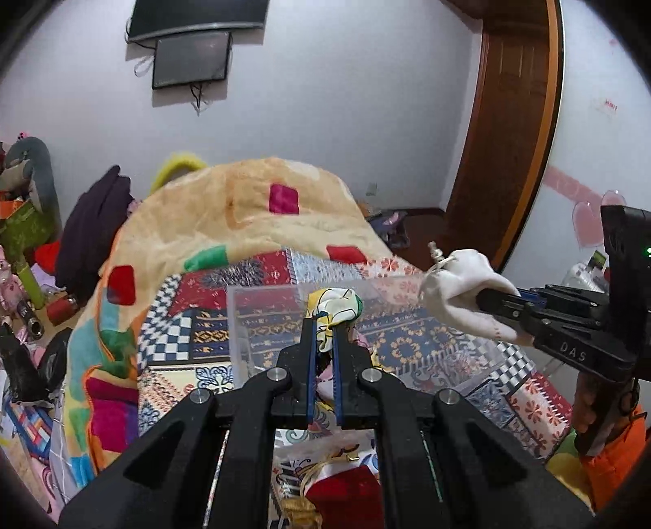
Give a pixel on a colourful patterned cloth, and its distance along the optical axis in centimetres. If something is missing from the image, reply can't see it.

(336, 311), 13.1 centimeters

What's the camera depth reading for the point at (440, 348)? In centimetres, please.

30.1

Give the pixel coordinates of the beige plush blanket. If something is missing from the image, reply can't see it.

(252, 212)

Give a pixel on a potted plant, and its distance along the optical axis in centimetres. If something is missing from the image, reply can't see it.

can't see it

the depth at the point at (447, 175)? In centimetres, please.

202.2

